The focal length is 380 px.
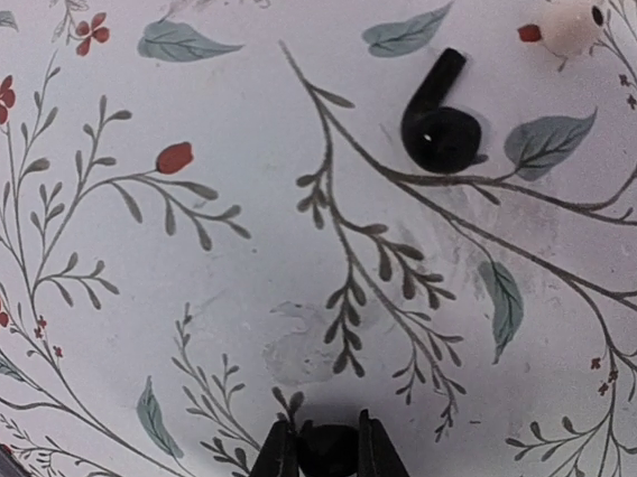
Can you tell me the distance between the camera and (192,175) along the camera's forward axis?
0.093 metres

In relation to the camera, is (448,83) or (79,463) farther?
(79,463)

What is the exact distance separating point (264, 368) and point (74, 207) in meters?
0.072

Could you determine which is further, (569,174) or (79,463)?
(79,463)

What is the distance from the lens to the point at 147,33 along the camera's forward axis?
0.299ft

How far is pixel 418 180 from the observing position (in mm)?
88

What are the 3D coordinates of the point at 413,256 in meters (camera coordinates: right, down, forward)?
(0.023, 0.004, 0.089)

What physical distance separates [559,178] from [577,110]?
0.020m

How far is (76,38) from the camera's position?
9.3 centimetres

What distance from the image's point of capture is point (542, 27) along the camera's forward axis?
0.077m

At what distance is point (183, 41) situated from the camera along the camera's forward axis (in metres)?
0.090

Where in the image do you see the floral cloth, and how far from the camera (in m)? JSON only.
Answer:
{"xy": [187, 254], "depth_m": 0.095}

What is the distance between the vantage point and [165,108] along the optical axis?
0.303 ft

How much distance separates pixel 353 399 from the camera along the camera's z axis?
0.094m

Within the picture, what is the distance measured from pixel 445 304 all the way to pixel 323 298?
3.0 centimetres

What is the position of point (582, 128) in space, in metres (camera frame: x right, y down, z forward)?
(0.070, -0.029, 0.082)

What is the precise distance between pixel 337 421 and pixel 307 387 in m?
0.013
